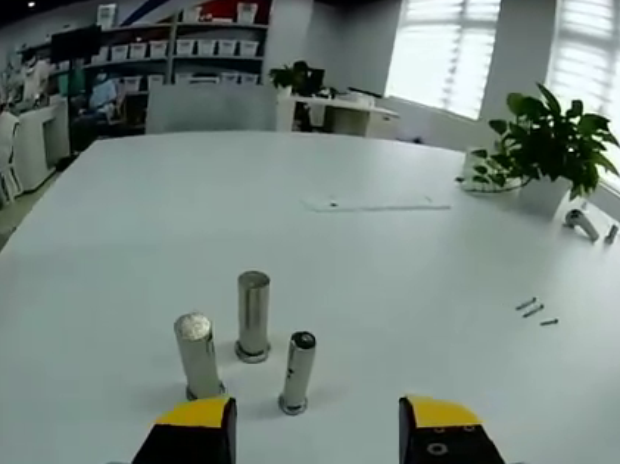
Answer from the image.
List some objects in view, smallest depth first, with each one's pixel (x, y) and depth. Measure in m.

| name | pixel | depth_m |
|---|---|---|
| silver metal cylinder | [193, 330] | 0.146 |
| silver metal cylinder | [302, 346] | 0.150 |
| silver metal cylinder | [252, 345] | 0.207 |
| green potted plant | [552, 150] | 0.580 |
| white storage box | [184, 47] | 3.468 |
| white storage box | [246, 12] | 3.474 |
| white storage box | [205, 47] | 3.586 |
| white storage box | [226, 47] | 3.698 |
| white storage box | [248, 49] | 3.835 |

